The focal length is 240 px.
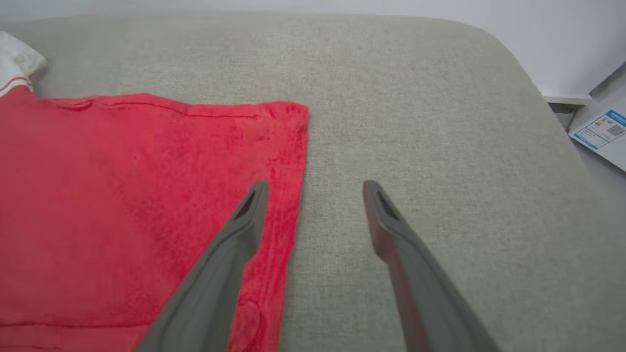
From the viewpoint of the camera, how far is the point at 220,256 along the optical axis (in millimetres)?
68

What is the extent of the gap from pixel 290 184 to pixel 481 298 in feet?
0.495

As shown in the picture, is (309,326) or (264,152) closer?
(309,326)

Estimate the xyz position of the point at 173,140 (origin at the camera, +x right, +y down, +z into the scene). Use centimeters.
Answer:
(-11.4, -2.8, 19.8)

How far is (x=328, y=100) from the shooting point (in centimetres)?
22.8

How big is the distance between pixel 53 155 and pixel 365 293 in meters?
0.269

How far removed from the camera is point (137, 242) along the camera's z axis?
16.0 centimetres

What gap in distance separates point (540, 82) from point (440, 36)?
1.838 ft

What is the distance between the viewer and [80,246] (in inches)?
6.24

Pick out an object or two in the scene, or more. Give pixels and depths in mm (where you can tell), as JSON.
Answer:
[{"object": "blue label", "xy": [598, 132]}, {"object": "garment", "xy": [122, 195], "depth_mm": 175}]

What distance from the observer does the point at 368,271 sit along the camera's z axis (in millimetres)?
158

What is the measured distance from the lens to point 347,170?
0.191 metres

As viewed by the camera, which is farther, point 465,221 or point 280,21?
point 280,21

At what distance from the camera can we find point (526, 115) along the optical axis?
0.772ft

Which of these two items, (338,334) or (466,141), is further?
(466,141)

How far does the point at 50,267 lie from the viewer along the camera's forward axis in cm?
15.3

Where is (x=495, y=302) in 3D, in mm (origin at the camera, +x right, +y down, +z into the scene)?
(121, 85, 152)

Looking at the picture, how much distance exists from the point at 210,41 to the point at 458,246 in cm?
32.6
